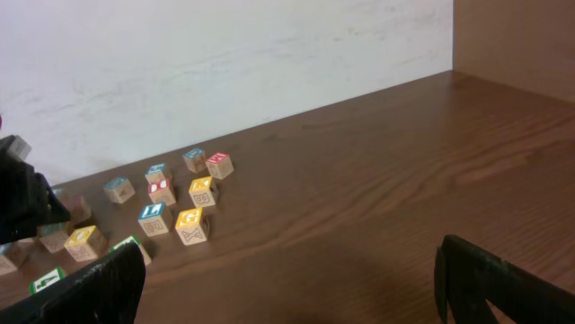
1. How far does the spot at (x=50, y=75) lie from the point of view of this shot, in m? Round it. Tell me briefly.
From the lens, the spot at (x=50, y=75) is about 0.50 metres away.
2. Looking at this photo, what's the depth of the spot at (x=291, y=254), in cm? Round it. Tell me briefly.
The spot at (x=291, y=254) is at a depth of 31 centimetres.
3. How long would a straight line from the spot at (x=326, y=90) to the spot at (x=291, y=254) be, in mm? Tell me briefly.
The Euclidean distance from the spot at (x=326, y=90) to the spot at (x=291, y=254) measures 412 millimetres.
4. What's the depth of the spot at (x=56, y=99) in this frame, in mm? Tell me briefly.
The spot at (x=56, y=99) appears at a camera distance of 514 millimetres.
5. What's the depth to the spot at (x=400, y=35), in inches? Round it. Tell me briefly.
The spot at (x=400, y=35) appears at a camera distance of 24 inches.
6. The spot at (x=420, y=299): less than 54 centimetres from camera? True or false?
true
